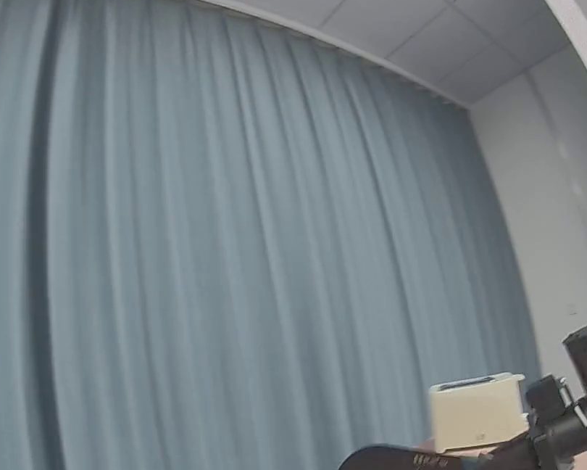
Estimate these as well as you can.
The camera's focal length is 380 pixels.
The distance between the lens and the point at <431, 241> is two hundred eighteen centimetres.
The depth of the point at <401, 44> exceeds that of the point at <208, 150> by ninety-seven centimetres.
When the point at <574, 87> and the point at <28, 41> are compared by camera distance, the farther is the point at <574, 87>.
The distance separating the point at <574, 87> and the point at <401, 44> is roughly one hundred forty-one centimetres.
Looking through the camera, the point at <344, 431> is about one hundred thirty-eight centimetres away.
